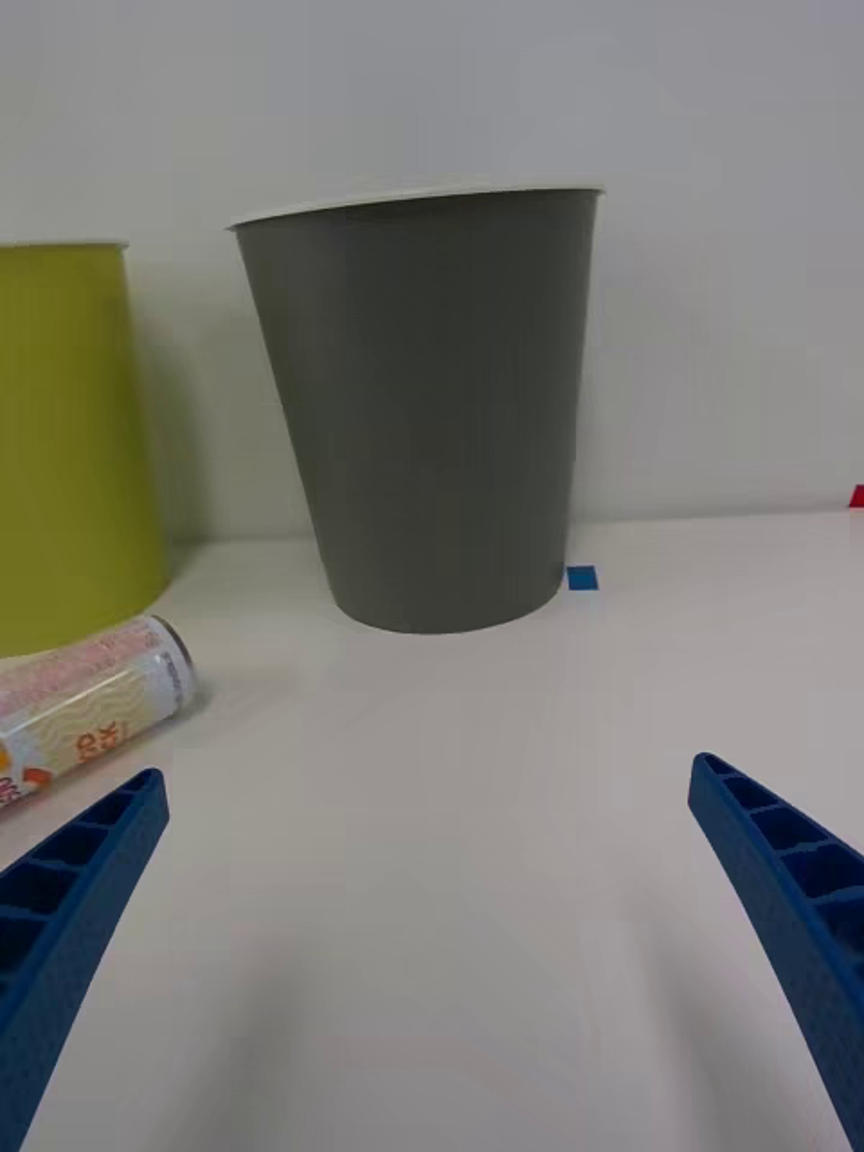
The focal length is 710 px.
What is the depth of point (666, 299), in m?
0.491
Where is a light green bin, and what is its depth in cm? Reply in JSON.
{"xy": [67, 441], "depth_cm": 40.4}
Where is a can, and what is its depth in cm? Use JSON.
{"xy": [87, 710], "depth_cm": 30.9}
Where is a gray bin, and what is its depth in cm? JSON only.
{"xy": [429, 414], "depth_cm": 35.0}
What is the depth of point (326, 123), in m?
0.456
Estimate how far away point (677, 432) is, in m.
0.531
